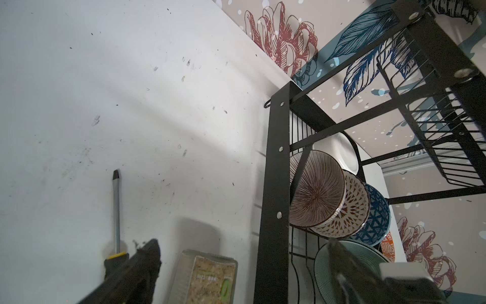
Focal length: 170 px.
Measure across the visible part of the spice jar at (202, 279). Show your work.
True span ≈ 6.4 cm
Opposite edges: (172, 275), (235, 284)
Span in pixels = √((235 - 172)² + (284 - 275)²) = 64 px
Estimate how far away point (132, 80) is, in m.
0.224
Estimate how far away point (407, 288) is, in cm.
12.3
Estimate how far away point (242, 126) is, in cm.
31.9
